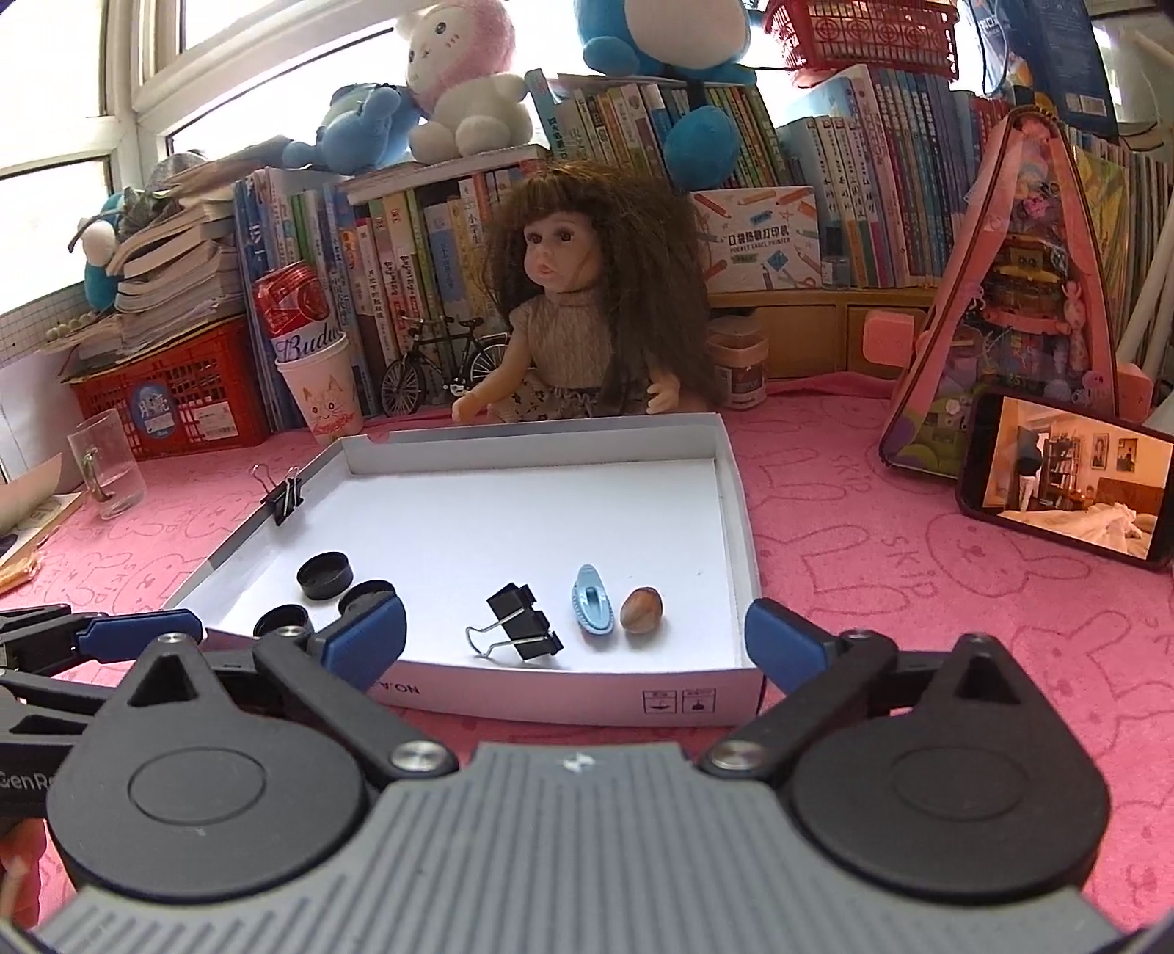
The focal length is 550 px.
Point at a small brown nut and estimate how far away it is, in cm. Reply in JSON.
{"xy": [642, 610], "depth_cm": 23.9}
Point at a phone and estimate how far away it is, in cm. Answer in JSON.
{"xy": [1021, 461], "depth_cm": 25.0}
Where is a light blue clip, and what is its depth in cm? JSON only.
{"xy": [593, 607], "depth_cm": 25.3}
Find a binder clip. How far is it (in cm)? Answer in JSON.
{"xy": [527, 627], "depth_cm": 22.7}
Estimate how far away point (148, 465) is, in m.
0.564
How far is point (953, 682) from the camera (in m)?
0.064
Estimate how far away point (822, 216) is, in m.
0.442
